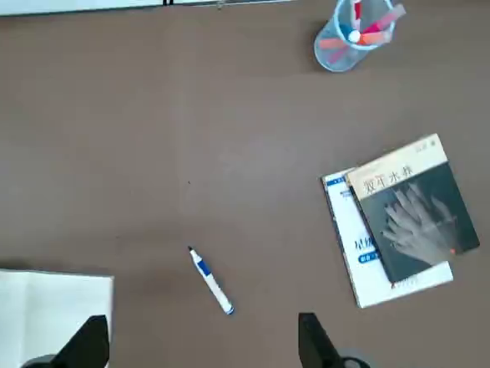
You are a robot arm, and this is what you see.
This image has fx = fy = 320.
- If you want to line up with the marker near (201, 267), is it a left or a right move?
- left
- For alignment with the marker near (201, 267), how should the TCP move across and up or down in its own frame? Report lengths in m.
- left by 0.031 m; down by 0.102 m
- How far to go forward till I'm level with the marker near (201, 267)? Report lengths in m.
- 0.389 m
